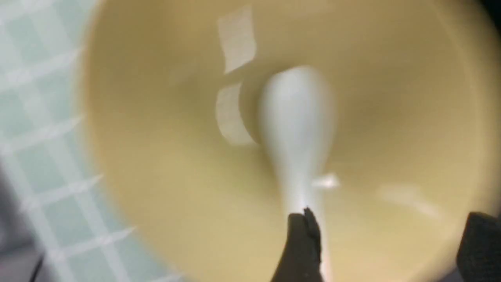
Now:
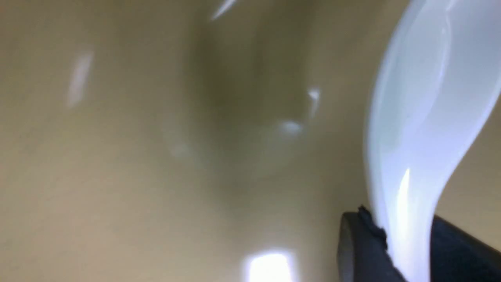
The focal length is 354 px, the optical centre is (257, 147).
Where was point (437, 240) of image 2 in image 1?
on the gripper
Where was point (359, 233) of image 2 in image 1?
on the gripper
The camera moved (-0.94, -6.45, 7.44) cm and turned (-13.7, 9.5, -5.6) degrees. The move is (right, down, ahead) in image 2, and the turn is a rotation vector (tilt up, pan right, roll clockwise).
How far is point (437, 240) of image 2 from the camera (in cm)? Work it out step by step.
Match in image 1: it moves with the camera, so can't triangulate
Estimated depth: about 9.4 cm
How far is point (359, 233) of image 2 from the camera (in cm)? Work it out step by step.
Match in image 1: it moves with the camera, so can't triangulate
Estimated depth: about 9.6 cm
